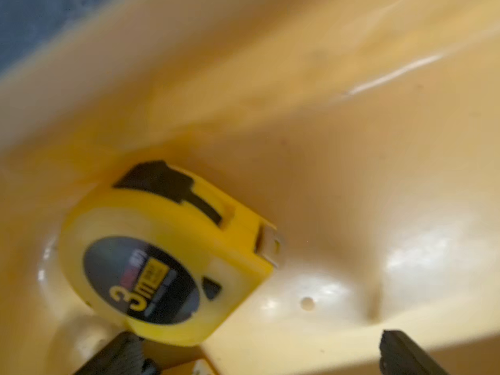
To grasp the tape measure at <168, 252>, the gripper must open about 53 mm.
